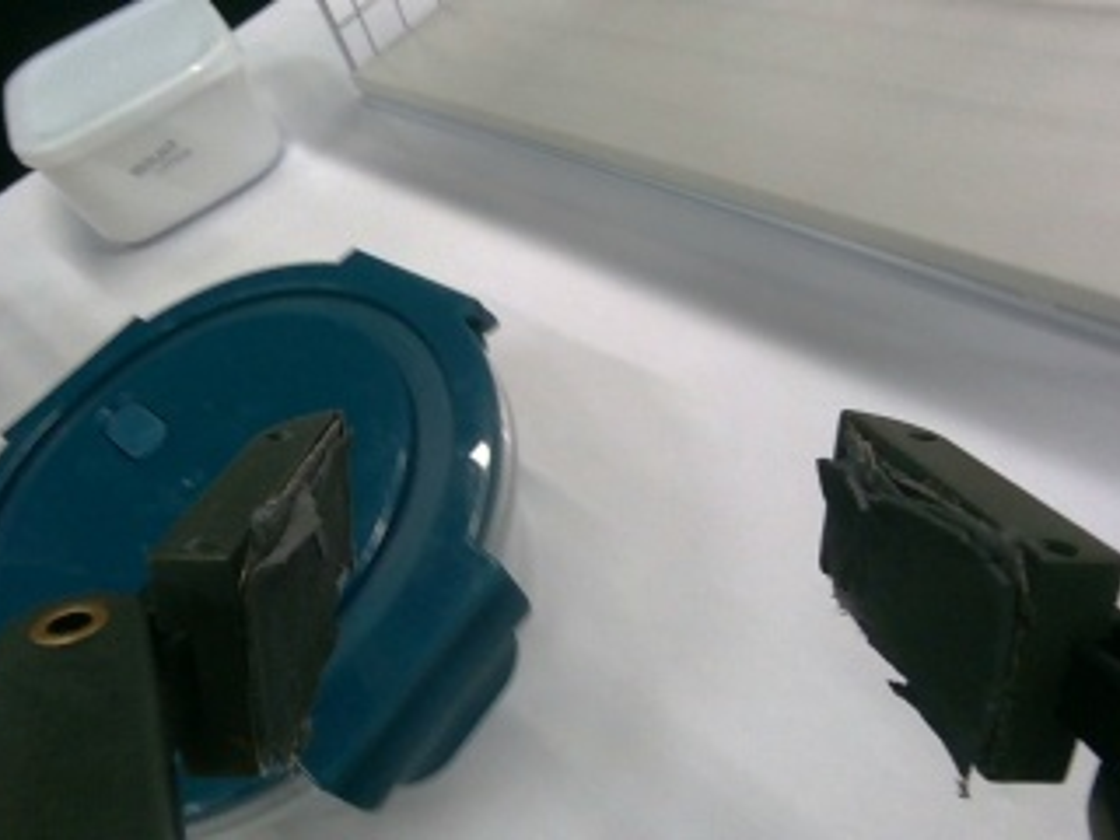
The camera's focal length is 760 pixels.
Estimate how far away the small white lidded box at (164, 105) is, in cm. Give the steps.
Real size: about 10.4 cm
Opposite edges: (45, 177), (243, 58)
Size in pixels = sqrt((243 - 45)^2 + (177 - 58)^2) = 231 px
Depth = focal length * real size / size in pixels = 760 * 10.4 / 231 = 34.2 cm
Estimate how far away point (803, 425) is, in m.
0.23
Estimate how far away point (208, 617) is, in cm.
7.0
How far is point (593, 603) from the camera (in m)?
0.21
